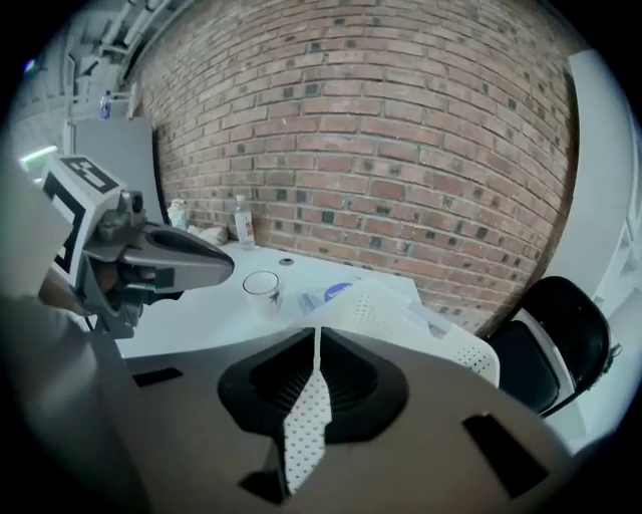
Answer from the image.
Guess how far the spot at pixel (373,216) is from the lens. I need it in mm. The camera is 460 millimeters from the spot at pixel (373,216).
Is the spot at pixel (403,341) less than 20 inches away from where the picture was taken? Yes.
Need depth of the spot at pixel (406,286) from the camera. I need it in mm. Close to 473 millimeters.
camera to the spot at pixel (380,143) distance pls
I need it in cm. The camera is 35.5 centimeters from the spot at pixel (380,143).
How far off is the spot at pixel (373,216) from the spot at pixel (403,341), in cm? Just about 36.2 centimeters.
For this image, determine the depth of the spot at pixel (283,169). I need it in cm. The spot at pixel (283,169) sits about 47.0 centimeters away.
